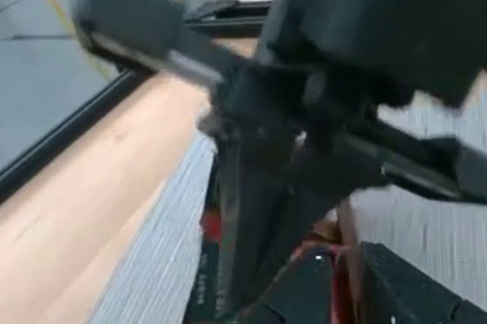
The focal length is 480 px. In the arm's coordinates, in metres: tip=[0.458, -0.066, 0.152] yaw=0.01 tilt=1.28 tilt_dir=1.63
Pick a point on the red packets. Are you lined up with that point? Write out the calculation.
Red packets: pixel (209, 293)
Where the gripper would land if it went straight down: below the picture
Gap right in the picture ≈ -0.061 m
Gap up in the picture ≈ 0.058 m
Picture right, in the arm's axes = (cos(yaw), sin(yaw)) = (cos(0.01), sin(0.01)) = (1.000, 0.010)
Picture up, in the arm's axes = (-sin(yaw), cos(yaw)) = (-0.010, 1.000)
Move = gap right · picture right + gap up · picture up = -0.061 · (1.000, 0.010) + 0.058 · (-0.010, 1.000) = (-0.062, 0.057) m
Target = tip + move = (0.458, -0.066) + (-0.062, 0.057) = (0.396, -0.009) m
Length of the move = √((-0.062)² + 0.057²) = 0.084 m
Lined up (within 0.02 m)? 0.084 ≥ 0.02, so no
